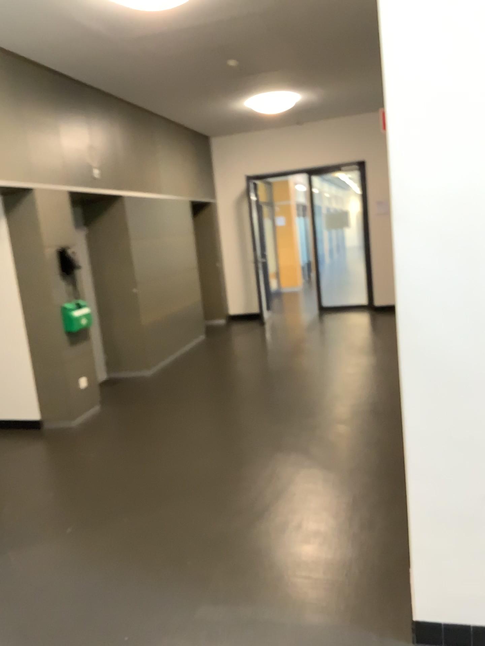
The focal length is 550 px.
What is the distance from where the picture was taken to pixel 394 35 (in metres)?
1.67

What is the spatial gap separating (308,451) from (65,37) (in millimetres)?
3519

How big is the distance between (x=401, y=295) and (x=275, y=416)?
2.81 meters

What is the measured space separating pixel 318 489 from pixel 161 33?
11.3ft

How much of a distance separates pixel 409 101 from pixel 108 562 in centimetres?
244

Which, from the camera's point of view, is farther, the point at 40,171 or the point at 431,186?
the point at 40,171

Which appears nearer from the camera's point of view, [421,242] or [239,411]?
[421,242]

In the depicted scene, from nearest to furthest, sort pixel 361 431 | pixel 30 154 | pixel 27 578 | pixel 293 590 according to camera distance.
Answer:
1. pixel 293 590
2. pixel 27 578
3. pixel 361 431
4. pixel 30 154

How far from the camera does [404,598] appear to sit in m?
2.20

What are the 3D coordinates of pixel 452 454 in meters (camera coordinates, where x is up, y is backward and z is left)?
(-0.47, -1.84, -0.71)

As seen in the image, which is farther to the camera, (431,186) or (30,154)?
(30,154)

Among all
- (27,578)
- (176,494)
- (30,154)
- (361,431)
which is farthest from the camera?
(30,154)

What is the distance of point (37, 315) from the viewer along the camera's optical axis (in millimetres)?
4648

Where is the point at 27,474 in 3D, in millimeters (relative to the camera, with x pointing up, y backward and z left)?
(-1113, -3828, 1499)

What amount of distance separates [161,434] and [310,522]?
71.8 inches

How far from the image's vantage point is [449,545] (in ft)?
6.26

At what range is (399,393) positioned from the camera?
1884 millimetres

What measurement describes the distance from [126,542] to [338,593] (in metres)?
1.15

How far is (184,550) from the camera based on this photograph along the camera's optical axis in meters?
2.72

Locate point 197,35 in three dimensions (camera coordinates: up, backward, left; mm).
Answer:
(2182, -4238, 344)

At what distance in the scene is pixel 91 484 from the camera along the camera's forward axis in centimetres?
358

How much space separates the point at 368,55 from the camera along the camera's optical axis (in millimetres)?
4918

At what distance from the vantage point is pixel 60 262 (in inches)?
190
